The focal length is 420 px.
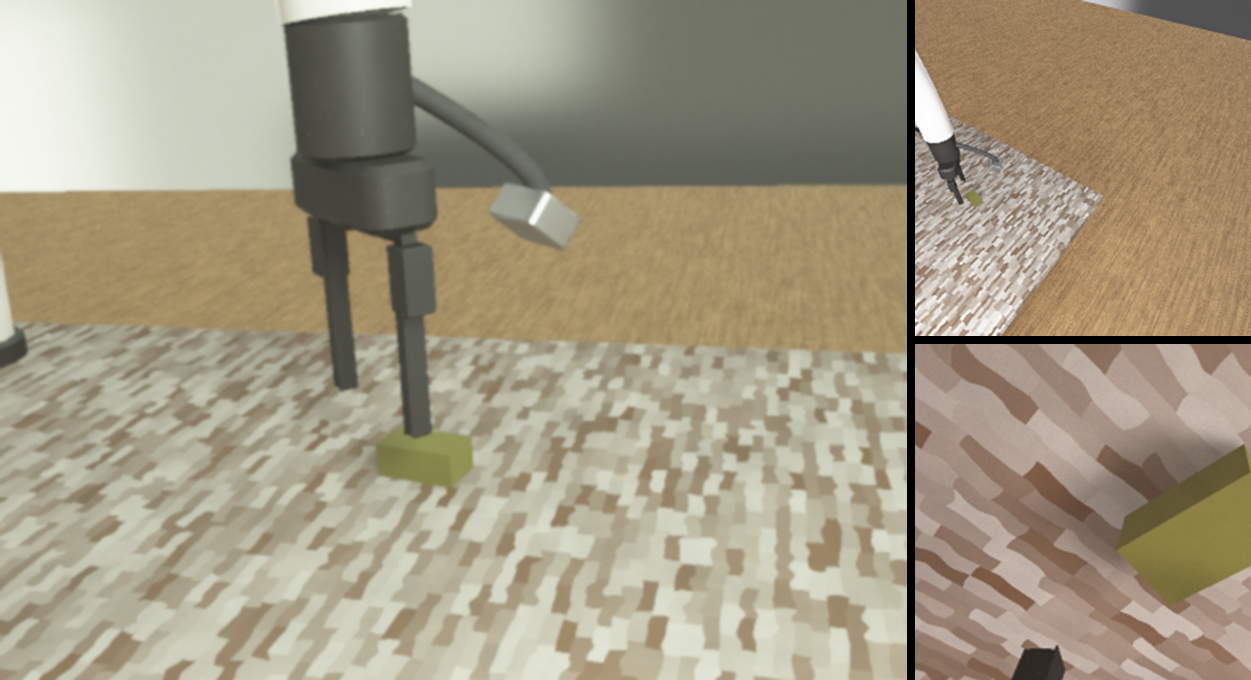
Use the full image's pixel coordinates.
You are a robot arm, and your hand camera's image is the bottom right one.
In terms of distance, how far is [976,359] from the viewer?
0.146 m

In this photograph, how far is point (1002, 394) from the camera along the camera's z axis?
15.0 cm

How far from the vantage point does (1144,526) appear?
0.469 ft

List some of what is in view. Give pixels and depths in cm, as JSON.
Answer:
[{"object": "block", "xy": [1206, 529], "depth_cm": 13.2}]

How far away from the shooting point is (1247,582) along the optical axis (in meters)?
0.165
